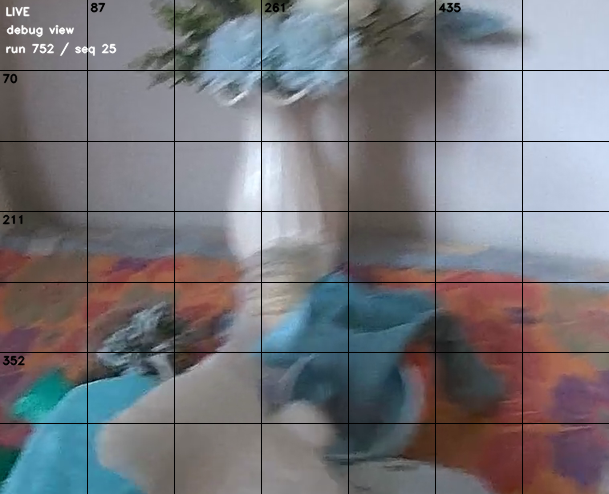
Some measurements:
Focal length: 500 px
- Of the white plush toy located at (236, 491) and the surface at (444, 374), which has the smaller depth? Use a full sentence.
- In this photo, of the white plush toy located at (236, 491) and the surface at (444, 374), the one closer to the camera is the white plush toy located at (236, 491).
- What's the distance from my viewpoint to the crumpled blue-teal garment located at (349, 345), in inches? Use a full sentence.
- Along the camera's viewing axis, the crumpled blue-teal garment located at (349, 345) is 9.4 in out.
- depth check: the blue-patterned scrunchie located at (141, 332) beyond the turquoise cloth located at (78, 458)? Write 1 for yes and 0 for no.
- 1
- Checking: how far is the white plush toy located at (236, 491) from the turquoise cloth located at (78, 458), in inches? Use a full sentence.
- Taking depth into account, the white plush toy located at (236, 491) and the turquoise cloth located at (78, 458) are 4.3 in apart.
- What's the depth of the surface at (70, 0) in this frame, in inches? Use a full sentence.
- The distance between the lens and the surface at (70, 0) is 17.0 in.
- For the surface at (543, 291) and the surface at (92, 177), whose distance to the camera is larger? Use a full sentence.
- Between the surface at (543, 291) and the surface at (92, 177), the object deeper in the scene is the surface at (92, 177).
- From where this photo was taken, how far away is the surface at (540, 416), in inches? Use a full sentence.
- In this image, the depth of the surface at (540, 416) is roughly 10.9 in.
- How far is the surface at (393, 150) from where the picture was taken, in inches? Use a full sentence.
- The distance between the lens and the surface at (393, 150) is 18.3 in.
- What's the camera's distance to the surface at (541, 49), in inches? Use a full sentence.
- The z-distance from the camera to the surface at (541, 49) is 15.3 in.
